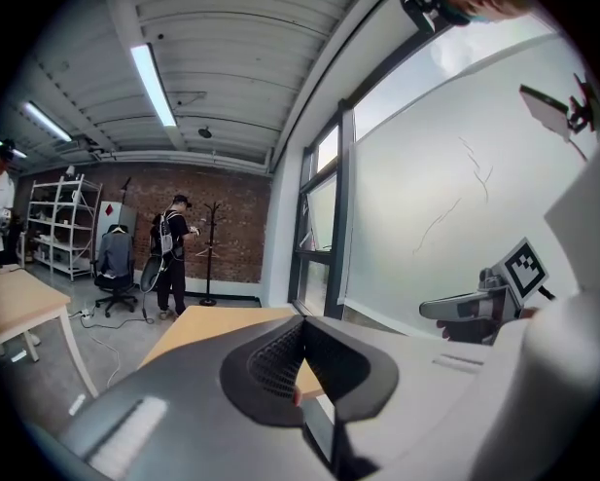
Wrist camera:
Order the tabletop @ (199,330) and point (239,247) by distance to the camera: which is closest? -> tabletop @ (199,330)
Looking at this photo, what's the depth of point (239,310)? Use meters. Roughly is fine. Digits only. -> 0.8
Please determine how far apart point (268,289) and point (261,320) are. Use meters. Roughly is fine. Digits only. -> 1.2
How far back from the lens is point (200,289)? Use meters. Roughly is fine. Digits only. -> 2.4
